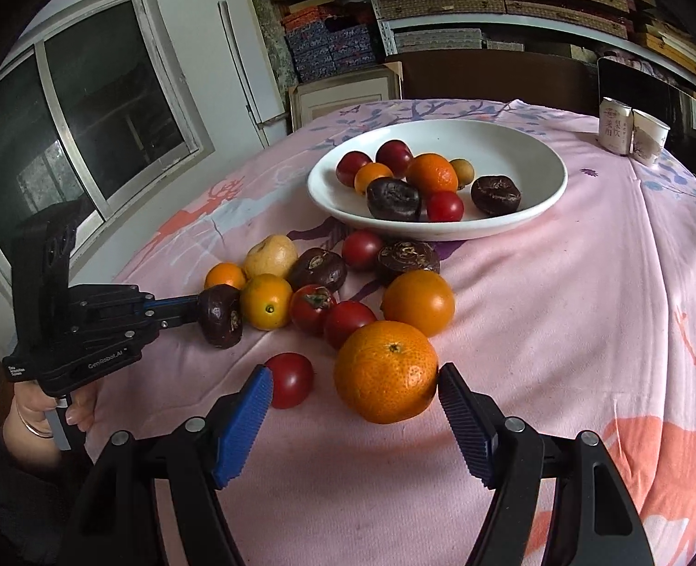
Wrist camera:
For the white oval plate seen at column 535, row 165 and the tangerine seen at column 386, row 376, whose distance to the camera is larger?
The white oval plate
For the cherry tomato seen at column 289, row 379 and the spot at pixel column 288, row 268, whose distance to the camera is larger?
The spot at pixel column 288, row 268
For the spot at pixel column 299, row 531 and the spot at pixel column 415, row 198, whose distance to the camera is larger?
The spot at pixel column 415, row 198
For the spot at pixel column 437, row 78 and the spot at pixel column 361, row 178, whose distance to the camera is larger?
The spot at pixel column 437, row 78
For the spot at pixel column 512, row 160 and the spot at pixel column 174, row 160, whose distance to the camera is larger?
The spot at pixel column 174, row 160
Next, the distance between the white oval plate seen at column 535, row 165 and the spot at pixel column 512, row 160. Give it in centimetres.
3 cm
